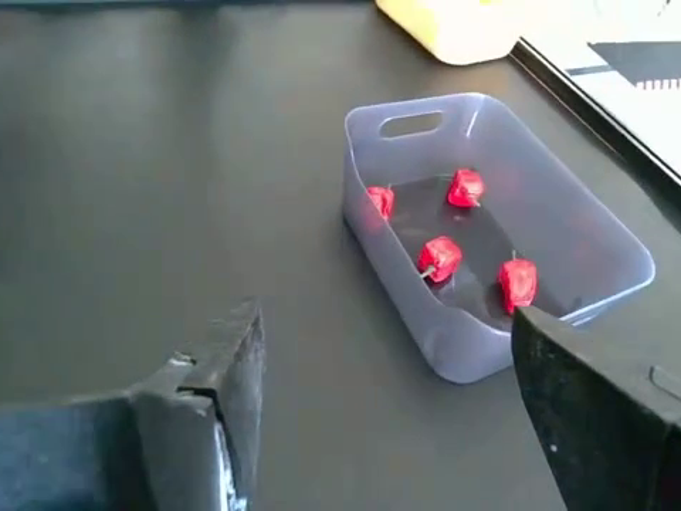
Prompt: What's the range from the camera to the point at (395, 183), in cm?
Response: approximately 40.4 centimetres

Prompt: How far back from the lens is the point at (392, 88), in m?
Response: approximately 0.513 metres

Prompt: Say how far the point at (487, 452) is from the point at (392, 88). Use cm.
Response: approximately 38.9 centimetres

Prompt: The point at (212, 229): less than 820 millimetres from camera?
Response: yes

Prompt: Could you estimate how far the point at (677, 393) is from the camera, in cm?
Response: approximately 6.2 centimetres

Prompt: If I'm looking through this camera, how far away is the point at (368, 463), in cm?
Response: approximately 26.1 centimetres

